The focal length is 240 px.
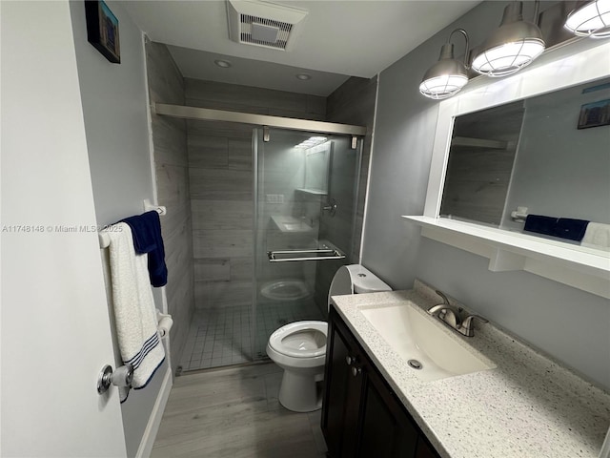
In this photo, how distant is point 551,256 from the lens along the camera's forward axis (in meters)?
0.66

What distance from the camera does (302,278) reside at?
91.7 inches

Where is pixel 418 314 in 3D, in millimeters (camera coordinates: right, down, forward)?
(568, 426, 1194)

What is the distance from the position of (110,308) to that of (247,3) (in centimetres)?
140

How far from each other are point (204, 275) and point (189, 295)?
11.7 inches

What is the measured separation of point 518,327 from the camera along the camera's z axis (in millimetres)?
912

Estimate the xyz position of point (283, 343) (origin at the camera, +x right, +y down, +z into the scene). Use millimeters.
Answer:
(-157, 833, 1750)

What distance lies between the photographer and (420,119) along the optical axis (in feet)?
4.43

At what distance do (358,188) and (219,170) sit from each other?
1.44 meters

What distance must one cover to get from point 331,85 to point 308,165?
2.94 feet

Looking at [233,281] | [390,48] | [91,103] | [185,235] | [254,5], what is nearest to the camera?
[91,103]

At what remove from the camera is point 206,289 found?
2729 mm

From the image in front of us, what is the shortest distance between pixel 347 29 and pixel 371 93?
2.25ft

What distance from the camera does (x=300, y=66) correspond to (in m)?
1.64

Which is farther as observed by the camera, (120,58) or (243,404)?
(243,404)

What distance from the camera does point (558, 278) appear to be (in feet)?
2.47

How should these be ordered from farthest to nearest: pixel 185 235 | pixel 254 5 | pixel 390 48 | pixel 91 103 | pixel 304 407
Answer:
pixel 185 235 → pixel 304 407 → pixel 390 48 → pixel 254 5 → pixel 91 103

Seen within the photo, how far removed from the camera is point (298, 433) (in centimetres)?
152

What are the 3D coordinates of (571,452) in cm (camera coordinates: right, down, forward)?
(64, 54, 58)

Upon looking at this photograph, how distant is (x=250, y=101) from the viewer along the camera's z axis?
243cm

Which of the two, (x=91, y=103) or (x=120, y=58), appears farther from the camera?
(x=120, y=58)

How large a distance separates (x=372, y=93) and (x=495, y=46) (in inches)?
45.2

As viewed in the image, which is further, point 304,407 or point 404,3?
point 304,407
